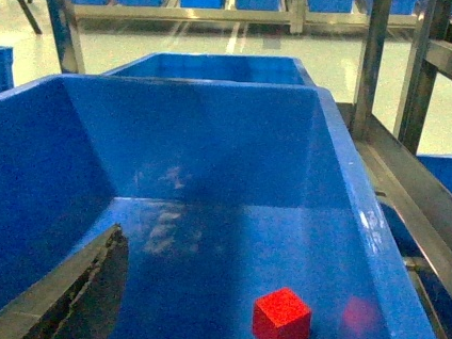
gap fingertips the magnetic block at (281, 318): 27 centimeters.
